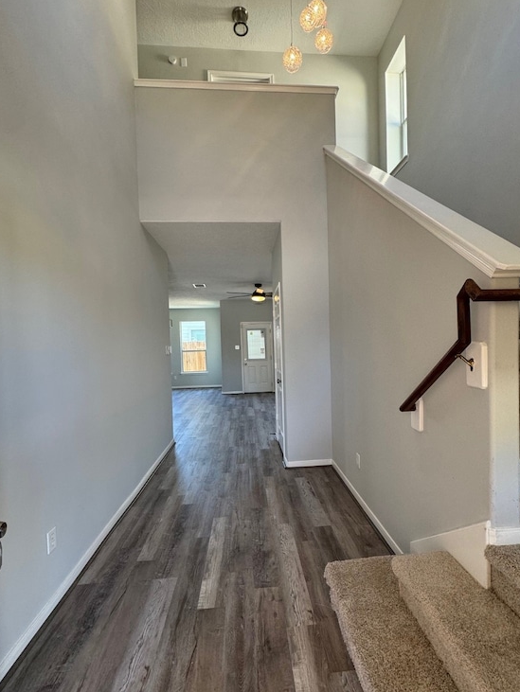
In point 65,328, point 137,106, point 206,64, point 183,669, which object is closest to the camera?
point 183,669

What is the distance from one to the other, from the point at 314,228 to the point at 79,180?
214cm

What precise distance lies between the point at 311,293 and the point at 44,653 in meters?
3.13

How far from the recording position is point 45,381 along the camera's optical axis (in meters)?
1.75

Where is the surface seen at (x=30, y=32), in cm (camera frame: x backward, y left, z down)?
(-175, 113, -155)

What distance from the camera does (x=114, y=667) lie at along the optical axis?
4.56 feet

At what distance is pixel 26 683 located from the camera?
1355 mm

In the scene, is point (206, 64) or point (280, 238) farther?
point (206, 64)

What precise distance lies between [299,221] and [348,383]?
5.76 feet

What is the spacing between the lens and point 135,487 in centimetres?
306

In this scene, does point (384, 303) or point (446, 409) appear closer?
point (446, 409)

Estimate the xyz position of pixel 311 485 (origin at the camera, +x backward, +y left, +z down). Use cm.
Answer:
(-308, -49, 131)

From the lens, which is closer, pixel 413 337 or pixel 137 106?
pixel 413 337

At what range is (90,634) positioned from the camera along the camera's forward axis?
1571mm

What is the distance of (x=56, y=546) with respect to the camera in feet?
5.84

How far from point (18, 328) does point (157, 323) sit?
8.05ft

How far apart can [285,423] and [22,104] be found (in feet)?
10.2

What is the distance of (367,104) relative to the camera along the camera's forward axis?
17.0 ft

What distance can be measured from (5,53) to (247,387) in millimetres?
8257

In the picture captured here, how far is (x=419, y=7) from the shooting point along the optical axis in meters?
3.92

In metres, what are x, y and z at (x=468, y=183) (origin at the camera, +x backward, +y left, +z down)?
(-2.95, -1.87, -1.45)

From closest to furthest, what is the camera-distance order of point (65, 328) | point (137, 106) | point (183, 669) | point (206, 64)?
point (183, 669)
point (65, 328)
point (137, 106)
point (206, 64)

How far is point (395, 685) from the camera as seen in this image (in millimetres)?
1058
